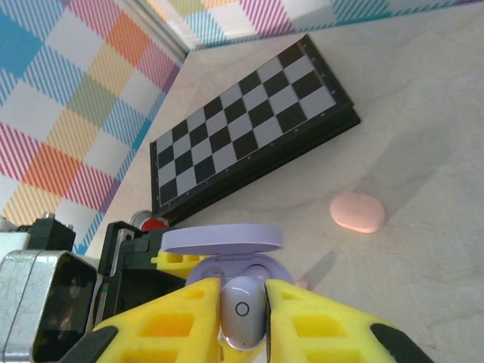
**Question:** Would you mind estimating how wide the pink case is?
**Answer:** 0.043 m

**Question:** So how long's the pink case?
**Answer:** 0.062 m

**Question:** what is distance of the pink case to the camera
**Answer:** 0.335 m

